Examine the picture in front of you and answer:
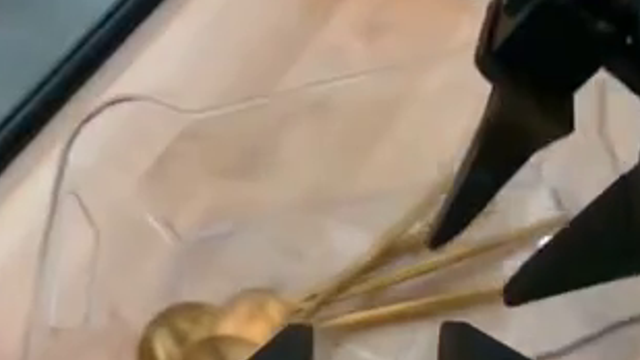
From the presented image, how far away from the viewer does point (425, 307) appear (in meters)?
0.347

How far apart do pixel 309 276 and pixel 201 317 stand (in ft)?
0.226

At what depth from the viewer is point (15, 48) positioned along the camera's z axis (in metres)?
2.158

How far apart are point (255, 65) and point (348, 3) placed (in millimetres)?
87

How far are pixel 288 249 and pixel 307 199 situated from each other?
0.036 metres

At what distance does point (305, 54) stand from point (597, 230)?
1.067 ft

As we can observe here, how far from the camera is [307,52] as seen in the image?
0.498 m

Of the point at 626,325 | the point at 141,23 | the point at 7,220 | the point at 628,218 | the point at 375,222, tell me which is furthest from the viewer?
the point at 141,23

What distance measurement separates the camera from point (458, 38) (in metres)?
0.471

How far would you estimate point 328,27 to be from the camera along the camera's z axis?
51.1 centimetres

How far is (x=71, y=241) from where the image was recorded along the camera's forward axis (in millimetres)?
434

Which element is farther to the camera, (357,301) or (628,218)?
(357,301)

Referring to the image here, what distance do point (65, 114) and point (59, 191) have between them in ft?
0.257

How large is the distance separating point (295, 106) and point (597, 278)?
11.55 inches

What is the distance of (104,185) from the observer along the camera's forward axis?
0.459 metres

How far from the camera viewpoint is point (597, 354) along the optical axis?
12.21 inches

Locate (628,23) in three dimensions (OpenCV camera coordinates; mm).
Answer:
(77, -39, 173)

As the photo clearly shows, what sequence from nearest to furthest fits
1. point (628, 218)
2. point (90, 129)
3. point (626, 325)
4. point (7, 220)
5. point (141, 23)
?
point (628, 218)
point (626, 325)
point (7, 220)
point (90, 129)
point (141, 23)

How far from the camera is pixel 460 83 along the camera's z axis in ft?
1.452

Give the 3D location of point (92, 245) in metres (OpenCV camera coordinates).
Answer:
(-0.147, 0.042, 0.427)

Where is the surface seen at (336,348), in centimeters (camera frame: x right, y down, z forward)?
(0.9, 8.8, 34.2)

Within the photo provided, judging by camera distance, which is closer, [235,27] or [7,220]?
[7,220]
